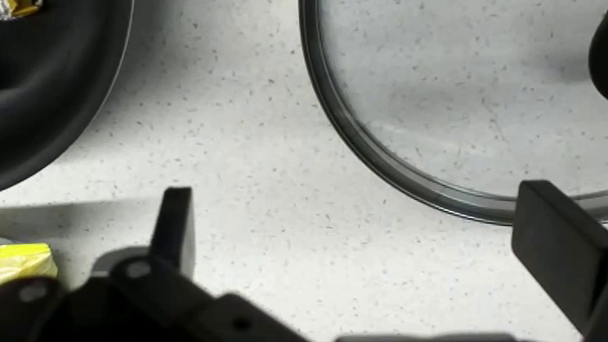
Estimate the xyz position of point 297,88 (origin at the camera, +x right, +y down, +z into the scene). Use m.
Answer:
(-0.004, -0.044, 0.321)

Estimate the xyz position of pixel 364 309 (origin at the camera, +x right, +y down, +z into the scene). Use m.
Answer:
(0.041, 0.096, 0.424)

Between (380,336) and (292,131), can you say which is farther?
(380,336)

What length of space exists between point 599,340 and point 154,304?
0.230 ft

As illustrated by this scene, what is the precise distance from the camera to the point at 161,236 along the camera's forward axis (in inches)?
5.09

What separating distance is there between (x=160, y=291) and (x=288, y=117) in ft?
0.76

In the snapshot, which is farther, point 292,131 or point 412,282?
point 412,282

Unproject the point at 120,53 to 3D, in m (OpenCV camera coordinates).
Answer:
(-0.078, -0.050, 0.247)

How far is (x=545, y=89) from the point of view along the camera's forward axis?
12.73 inches

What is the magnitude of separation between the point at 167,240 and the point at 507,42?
9.24 inches

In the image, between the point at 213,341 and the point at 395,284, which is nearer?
the point at 213,341

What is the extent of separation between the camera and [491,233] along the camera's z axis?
0.38m

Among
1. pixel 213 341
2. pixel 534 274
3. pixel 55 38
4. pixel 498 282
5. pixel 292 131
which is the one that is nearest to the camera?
pixel 213 341

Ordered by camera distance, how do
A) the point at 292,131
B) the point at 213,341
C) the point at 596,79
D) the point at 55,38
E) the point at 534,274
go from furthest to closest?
1. the point at 292,131
2. the point at 55,38
3. the point at 596,79
4. the point at 534,274
5. the point at 213,341

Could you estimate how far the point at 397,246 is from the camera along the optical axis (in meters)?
0.39

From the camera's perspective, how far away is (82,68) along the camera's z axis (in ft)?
0.94

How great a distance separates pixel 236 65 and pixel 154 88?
0.05 meters

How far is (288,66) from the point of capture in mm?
313

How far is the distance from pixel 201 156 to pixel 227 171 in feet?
0.06

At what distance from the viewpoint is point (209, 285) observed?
41.0cm

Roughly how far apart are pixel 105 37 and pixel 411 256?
237 mm

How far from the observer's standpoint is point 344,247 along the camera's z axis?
1.279 feet

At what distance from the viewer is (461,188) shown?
0.36m
